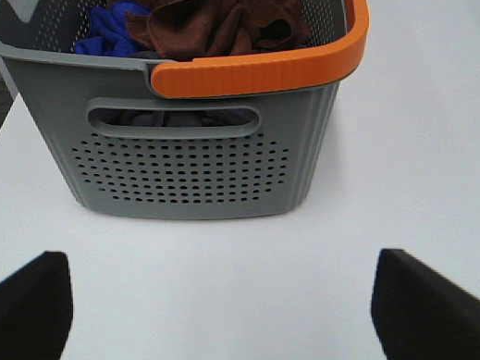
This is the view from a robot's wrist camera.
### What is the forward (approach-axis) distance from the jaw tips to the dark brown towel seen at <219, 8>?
0.346 meters

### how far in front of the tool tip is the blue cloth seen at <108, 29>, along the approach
0.402 meters

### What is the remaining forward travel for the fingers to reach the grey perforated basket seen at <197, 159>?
0.230 meters

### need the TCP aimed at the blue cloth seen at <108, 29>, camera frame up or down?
up

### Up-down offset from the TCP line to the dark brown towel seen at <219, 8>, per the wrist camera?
up 0.055 meters

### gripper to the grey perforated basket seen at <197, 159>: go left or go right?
left

